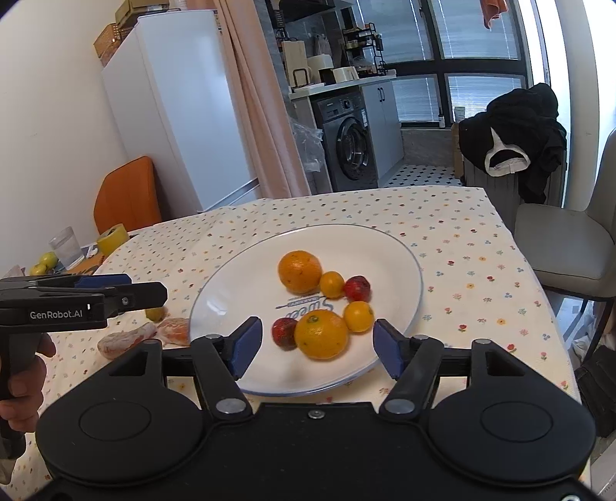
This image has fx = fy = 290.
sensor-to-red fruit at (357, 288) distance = 24.0 centimeters
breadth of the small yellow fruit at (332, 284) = 2.3 centimeters
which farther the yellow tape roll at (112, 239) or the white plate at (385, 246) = the yellow tape roll
